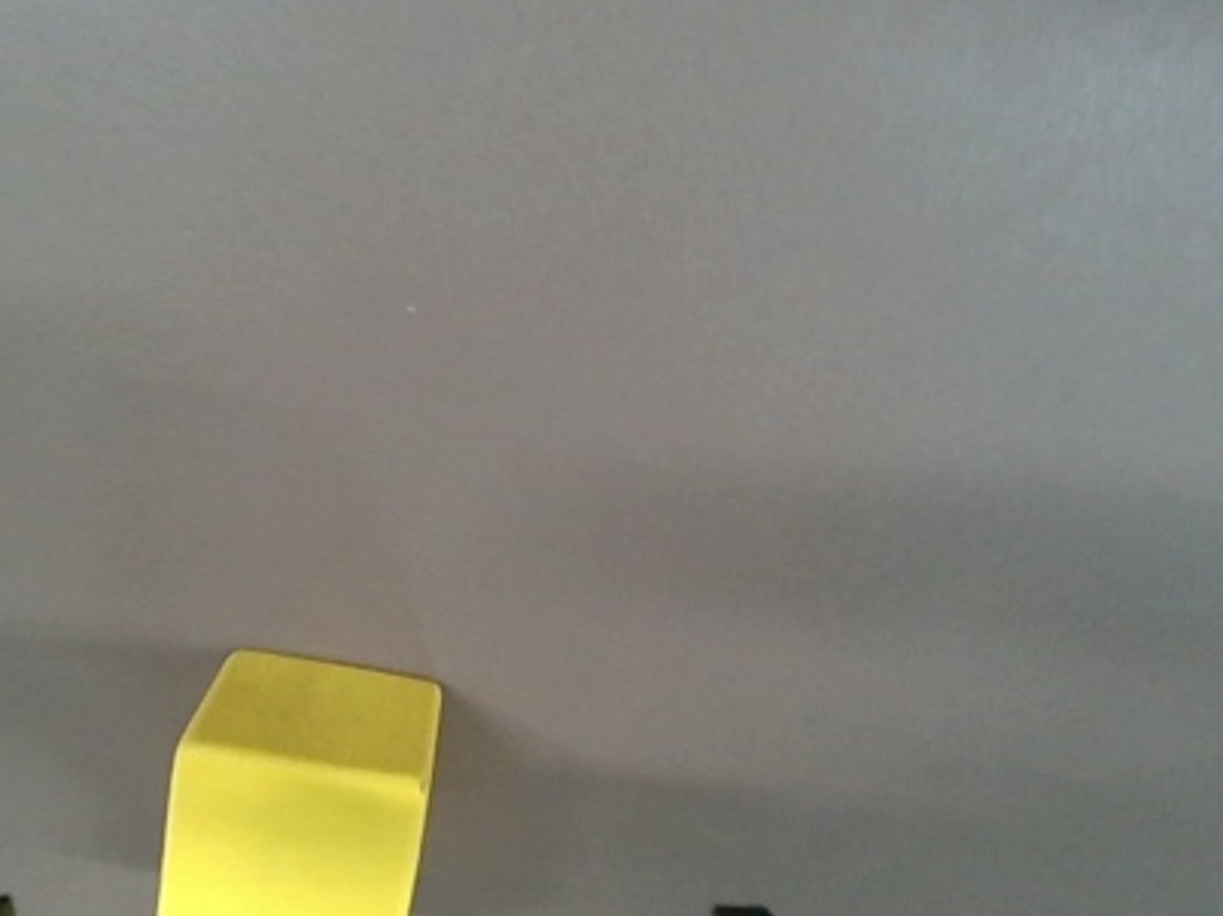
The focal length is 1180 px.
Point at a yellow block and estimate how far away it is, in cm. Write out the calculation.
Position in the image: (305, 759)
Edge pixels: (172, 799), (421, 839)
Size in pixels = √((421 − 172)² + (839 − 799)²) = 252 px
True size ≈ 4.9 cm
Distance = focal length × true size ÷ size in pixels = 1180 × 4.9 ÷ 252 = 22.9 cm
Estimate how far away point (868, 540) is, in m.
0.26
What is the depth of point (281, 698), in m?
0.25
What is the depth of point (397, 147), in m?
0.24
